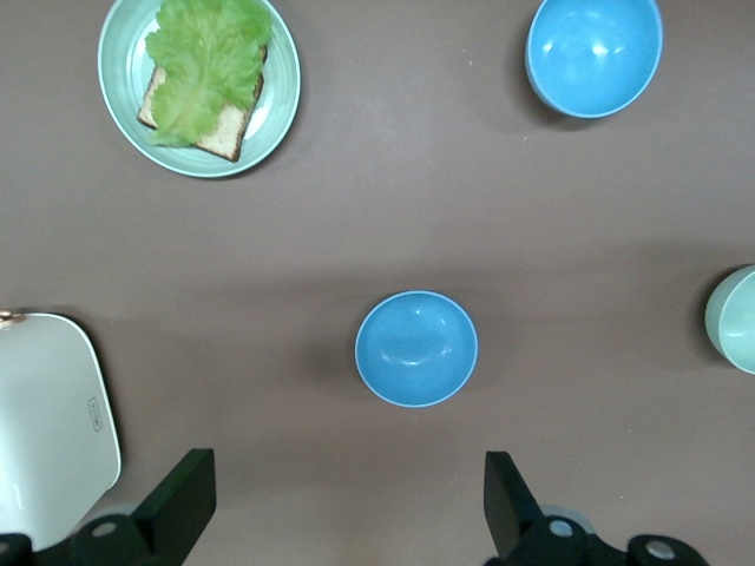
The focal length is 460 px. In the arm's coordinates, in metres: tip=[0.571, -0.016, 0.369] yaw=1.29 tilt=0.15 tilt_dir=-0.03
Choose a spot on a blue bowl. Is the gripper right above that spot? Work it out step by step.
Blue bowl: at (418, 339)
Going straight down, the gripper lands at: (359, 267)
Error right in the picture ≈ 0.066 m
Error up in the picture ≈ -0.086 m
Picture right, in the arm's axes = (cos(yaw), sin(yaw)) = (cos(1.29), sin(1.29)) = (0.277, 0.961)
Picture up, in the arm's axes = (-sin(yaw), cos(yaw)) = (-0.961, 0.277)
Move = error right · picture right + error up · picture up = 0.066 · (0.277, 0.961) + (-0.086) · (-0.961, 0.277) = (0.101, 0.040) m
New position = tip + move = (0.571, -0.016) + (0.101, 0.040) = (0.672, 0.024) m
Length of the move = √(0.101² + 0.040²) = 0.109 m
Lined up (within 0.02 m)? 0.109 ≥ 0.02, so no
